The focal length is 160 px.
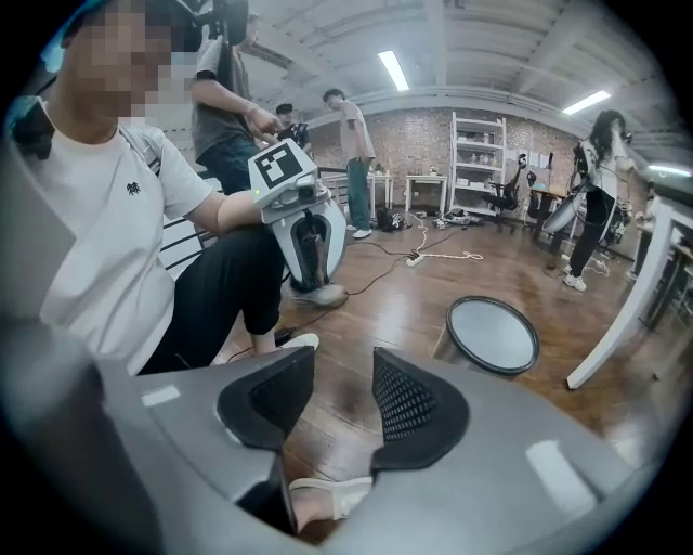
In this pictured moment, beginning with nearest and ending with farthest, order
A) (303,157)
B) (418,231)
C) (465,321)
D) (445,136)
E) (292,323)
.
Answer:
1. (303,157)
2. (465,321)
3. (292,323)
4. (418,231)
5. (445,136)

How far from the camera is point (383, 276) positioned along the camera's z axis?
3.367 ft

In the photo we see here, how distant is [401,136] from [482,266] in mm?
3390

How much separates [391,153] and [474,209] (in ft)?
6.908

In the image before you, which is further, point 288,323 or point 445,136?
point 445,136

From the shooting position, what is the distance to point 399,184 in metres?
3.283

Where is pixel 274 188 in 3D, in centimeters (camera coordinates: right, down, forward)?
(-8.2, -9.8, 16.4)

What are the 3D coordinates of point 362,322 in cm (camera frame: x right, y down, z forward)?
(6.6, 21.1, 69.8)

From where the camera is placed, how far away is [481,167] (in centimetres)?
208.9

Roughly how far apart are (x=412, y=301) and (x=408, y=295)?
0.182 ft

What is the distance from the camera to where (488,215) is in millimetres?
2347

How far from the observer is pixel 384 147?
3.051m

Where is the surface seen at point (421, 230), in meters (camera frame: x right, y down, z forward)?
(0.924, -0.544, 1.889)

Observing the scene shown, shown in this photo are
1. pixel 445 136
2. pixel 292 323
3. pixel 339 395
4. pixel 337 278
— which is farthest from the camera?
pixel 445 136

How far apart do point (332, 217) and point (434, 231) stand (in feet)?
6.656

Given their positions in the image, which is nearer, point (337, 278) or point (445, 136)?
point (337, 278)

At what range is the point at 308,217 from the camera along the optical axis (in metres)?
0.208

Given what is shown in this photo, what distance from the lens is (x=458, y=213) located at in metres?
2.214

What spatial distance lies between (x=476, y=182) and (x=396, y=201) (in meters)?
1.704

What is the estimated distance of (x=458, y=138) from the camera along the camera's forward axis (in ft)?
6.851

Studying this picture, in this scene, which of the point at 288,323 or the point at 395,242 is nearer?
the point at 288,323

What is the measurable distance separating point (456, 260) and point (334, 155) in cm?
385.3

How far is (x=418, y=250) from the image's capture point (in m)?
1.350
